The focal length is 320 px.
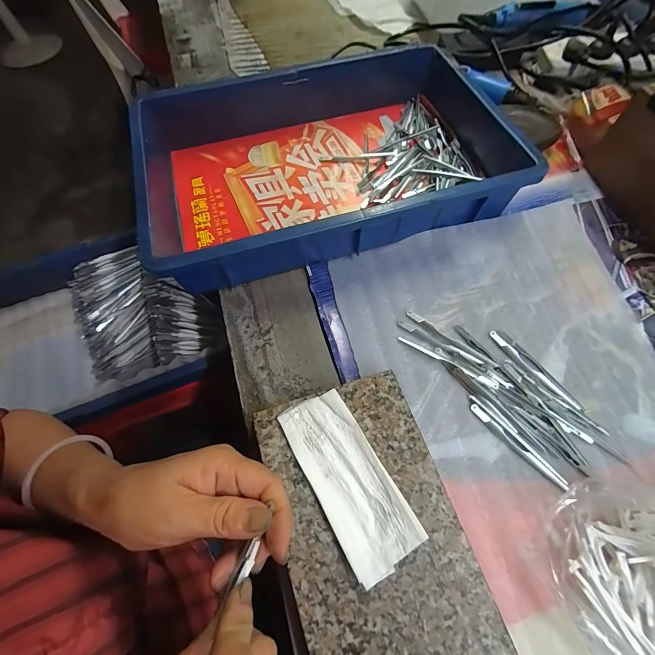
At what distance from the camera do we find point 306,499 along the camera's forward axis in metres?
0.253

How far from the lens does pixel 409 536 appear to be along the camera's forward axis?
23.5 cm

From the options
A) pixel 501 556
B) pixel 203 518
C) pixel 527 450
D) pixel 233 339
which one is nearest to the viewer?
pixel 203 518

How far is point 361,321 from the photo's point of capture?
35.1cm

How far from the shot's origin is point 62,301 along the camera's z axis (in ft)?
1.877

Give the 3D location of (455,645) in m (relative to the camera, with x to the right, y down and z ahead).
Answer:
(0.085, 0.212, 0.216)

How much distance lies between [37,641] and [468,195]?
1.539 ft

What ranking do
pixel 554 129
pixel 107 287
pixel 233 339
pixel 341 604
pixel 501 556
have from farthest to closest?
pixel 107 287
pixel 554 129
pixel 233 339
pixel 501 556
pixel 341 604

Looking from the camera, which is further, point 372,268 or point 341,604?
point 372,268

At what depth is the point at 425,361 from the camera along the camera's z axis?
0.332m

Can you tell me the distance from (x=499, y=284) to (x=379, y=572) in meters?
0.310

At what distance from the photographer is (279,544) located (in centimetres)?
18.9

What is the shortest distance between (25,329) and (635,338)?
872 millimetres

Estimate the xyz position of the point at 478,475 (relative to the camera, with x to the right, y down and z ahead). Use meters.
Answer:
(0.133, 0.131, 0.286)

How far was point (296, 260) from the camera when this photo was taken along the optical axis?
1.182 ft

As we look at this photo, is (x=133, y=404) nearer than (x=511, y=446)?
No

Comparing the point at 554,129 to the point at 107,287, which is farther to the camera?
the point at 107,287

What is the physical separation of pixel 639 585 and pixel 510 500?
9.1 cm

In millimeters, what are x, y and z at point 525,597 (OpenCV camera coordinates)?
(152, 208, 248)

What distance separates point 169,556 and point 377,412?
25.1 centimetres

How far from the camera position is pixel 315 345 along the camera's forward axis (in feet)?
1.120

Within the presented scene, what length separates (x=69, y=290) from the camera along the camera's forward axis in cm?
57.8

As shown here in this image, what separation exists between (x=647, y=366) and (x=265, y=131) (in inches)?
21.90
